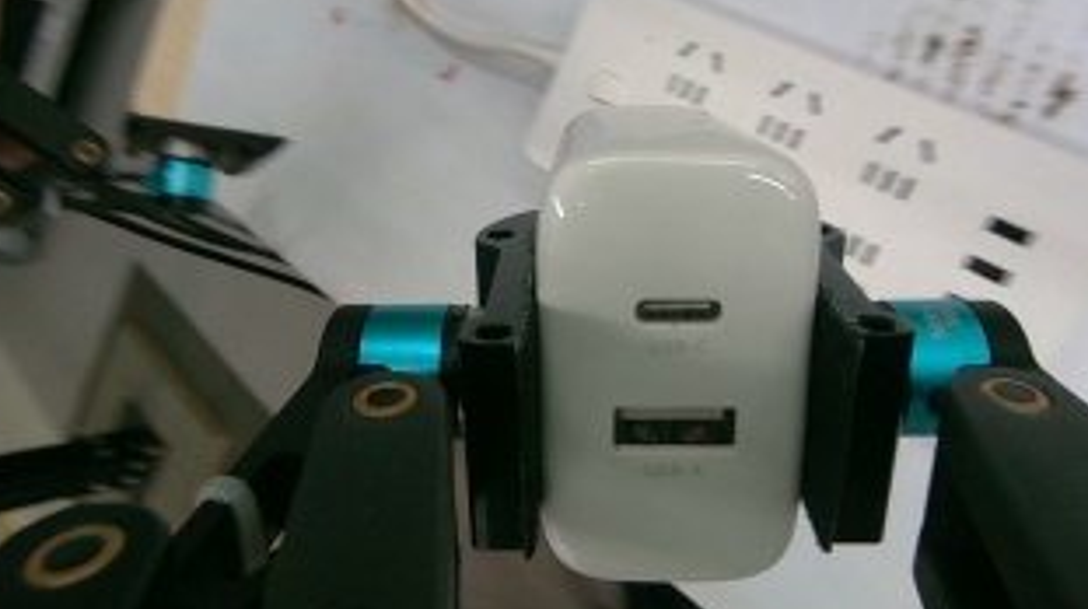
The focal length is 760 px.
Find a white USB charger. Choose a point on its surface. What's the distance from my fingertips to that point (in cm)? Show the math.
Where the fingertips would meet: pixel (633, 270), depth ≈ 11.2 cm
White USB charger: pixel (676, 351), depth ≈ 8.6 cm
Ahead = object depth − fingertip depth = 8.6 − 11.2 = -2.6 cm
Right of the fingertips ≈ 0.3 cm
Down from the fingertips ≈ 0.8 cm
Straight-line distance = √(ahead² + right² + down²) = √((-2.6)² + 0.3² + 0.8²) = 2.7 cm
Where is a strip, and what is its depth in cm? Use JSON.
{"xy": [848, 166], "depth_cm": 26.7}
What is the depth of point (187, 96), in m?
0.518
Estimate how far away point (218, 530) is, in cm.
6.3
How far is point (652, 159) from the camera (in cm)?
8.1
